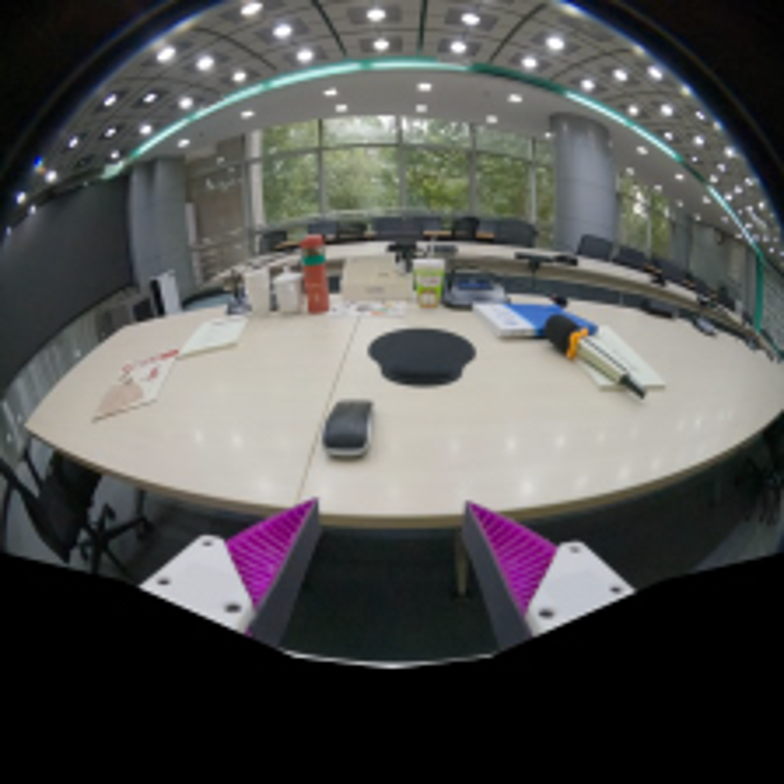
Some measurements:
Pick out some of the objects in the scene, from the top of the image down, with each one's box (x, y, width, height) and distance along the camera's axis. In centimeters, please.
1. black office chair: [452, 217, 28, 25], 293.2 cm
2. black office chair: [494, 220, 45, 28], 308.0 cm
3. black office chair: [336, 220, 32, 22], 303.9 cm
4. black office chair: [308, 220, 28, 18], 421.6 cm
5. black office chair: [259, 231, 28, 25], 440.1 cm
6. red bottle: [301, 234, 28, 81], 74.2 cm
7. black office chair: [578, 234, 34, 28], 289.4 cm
8. black office chair: [612, 245, 36, 28], 314.6 cm
9. green and white container: [413, 259, 31, 49], 74.9 cm
10. white bottle: [245, 270, 25, 45], 78.5 cm
11. blue folder: [504, 304, 94, 32], 70.6 cm
12. white paper: [178, 315, 70, 42], 72.5 cm
13. white paper: [578, 326, 87, 62], 63.8 cm
14. black round mouse pad: [368, 329, 108, 56], 57.7 cm
15. black computer mouse: [322, 399, 49, 59], 36.3 cm

